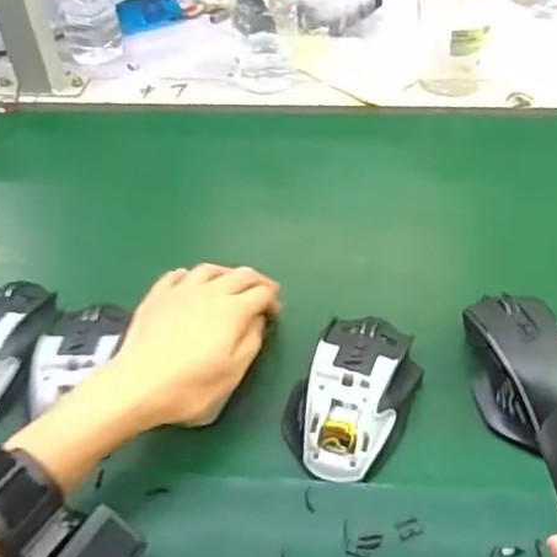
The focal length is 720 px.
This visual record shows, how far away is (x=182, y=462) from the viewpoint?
0.475 m

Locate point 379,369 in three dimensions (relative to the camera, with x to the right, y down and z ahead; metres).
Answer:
(0.064, 0.056, 0.470)

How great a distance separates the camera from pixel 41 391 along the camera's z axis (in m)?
0.484

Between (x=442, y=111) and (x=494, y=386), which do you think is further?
(x=442, y=111)

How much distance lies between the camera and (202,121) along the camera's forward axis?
34.90 inches

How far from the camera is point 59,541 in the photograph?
38.7 centimetres

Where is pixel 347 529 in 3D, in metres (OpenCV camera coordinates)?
(0.040, 0.140, 0.434)

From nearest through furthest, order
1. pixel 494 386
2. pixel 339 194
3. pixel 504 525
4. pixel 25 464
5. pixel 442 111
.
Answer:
pixel 25 464 < pixel 504 525 < pixel 494 386 < pixel 442 111 < pixel 339 194

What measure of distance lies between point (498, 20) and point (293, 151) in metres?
0.300

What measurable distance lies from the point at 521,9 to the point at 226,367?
2.094 ft

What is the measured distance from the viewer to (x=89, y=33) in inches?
31.66

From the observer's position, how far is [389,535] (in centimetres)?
42.9

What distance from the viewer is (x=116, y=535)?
39.3 cm

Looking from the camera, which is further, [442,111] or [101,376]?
[442,111]

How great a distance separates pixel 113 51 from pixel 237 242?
29.5 cm

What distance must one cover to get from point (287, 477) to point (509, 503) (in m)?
0.131

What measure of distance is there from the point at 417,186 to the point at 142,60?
38.0 centimetres

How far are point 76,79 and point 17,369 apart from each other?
387 mm

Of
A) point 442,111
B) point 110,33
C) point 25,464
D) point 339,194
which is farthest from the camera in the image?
point 339,194

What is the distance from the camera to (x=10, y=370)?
50.5cm

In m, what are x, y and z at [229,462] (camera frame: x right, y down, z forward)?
(-0.030, 0.112, 0.473)

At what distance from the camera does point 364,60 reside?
0.769 metres
